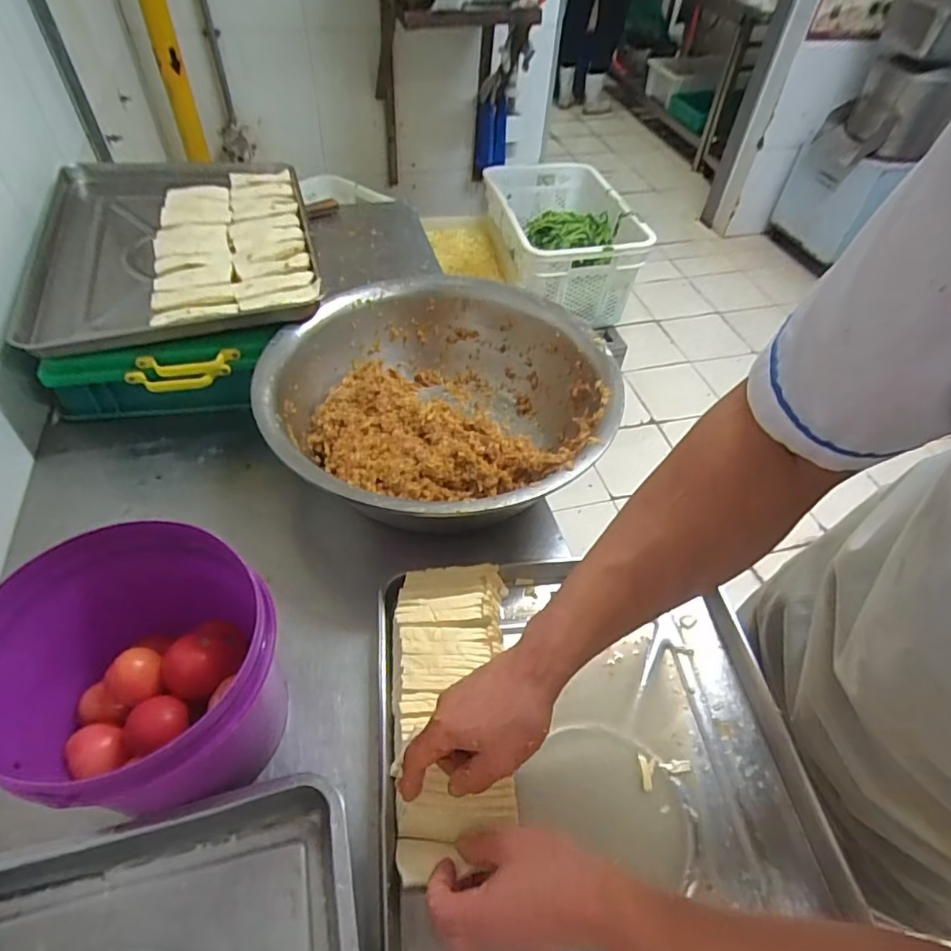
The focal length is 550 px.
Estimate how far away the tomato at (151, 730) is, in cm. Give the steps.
Endpoints: (123, 742), (186, 705)
Physical size ≈ 6.6 cm
Size in the image = sqrt((186 - 123)^2 + (742 - 705)^2) = 73 px
Distance from the camera = focal length * physical size / size in the image = 550 * 6.6 / 73 = 49.7 cm
